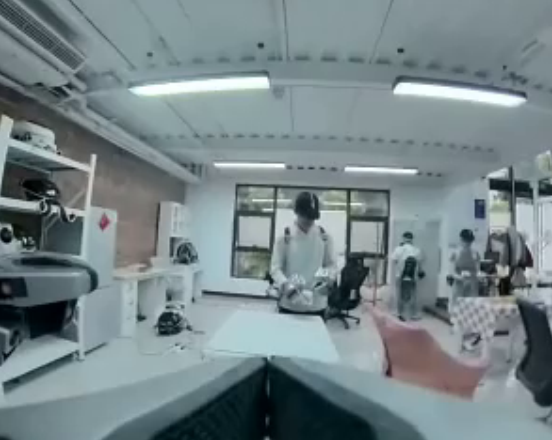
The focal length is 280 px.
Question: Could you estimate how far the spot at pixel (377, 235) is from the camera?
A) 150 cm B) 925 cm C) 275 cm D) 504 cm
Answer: D)

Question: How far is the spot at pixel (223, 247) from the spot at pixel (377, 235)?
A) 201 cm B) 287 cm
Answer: B)

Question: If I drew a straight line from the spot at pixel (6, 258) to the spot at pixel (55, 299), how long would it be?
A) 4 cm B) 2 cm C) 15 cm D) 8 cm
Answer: D)

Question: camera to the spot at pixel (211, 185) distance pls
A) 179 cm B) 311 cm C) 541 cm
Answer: C)

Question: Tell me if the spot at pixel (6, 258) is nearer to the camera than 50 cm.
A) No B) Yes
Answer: B)

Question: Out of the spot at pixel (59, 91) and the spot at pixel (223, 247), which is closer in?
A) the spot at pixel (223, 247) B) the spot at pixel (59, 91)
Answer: B)

